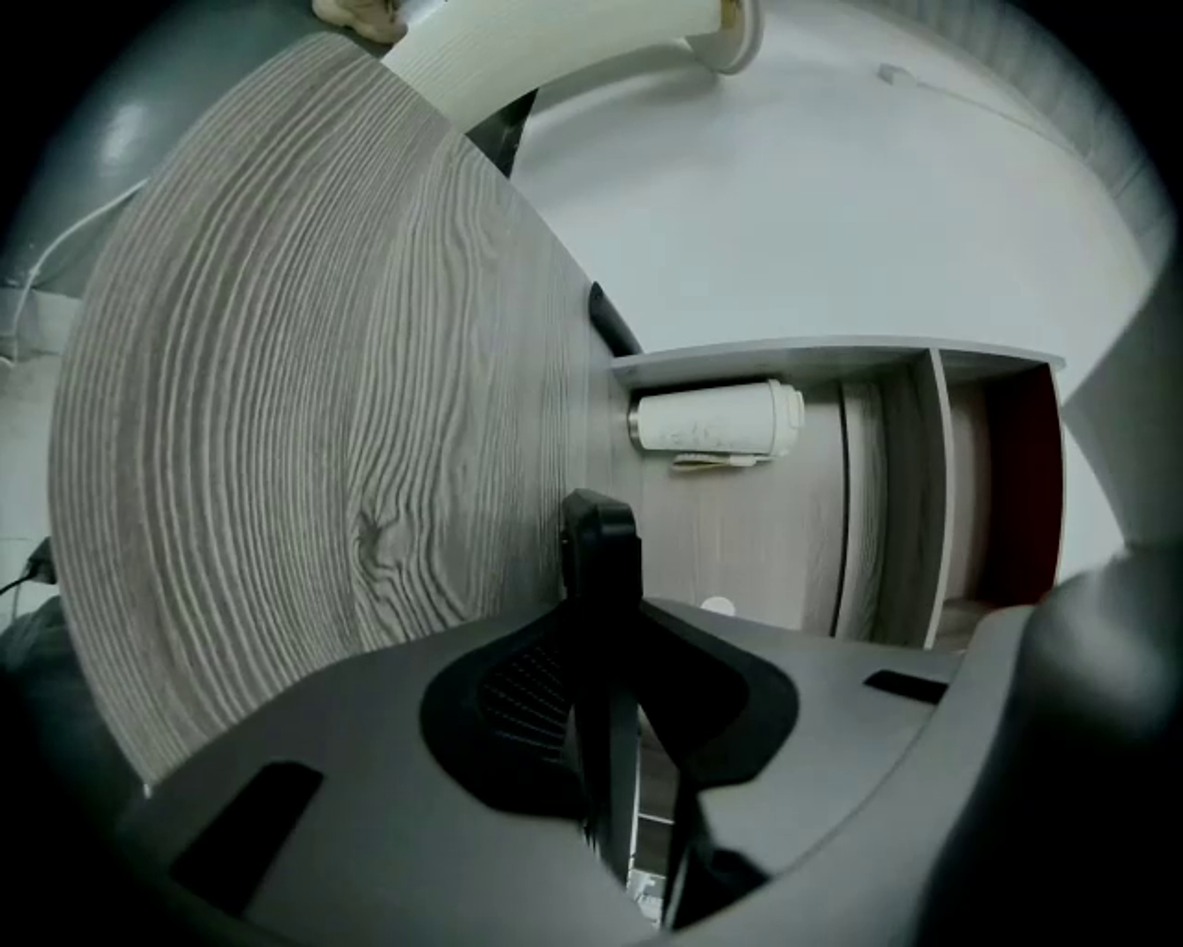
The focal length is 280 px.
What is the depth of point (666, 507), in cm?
38.6
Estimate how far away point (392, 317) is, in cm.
8.1
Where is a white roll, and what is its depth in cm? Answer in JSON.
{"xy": [758, 418], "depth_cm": 26.7}
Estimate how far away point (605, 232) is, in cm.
17.6
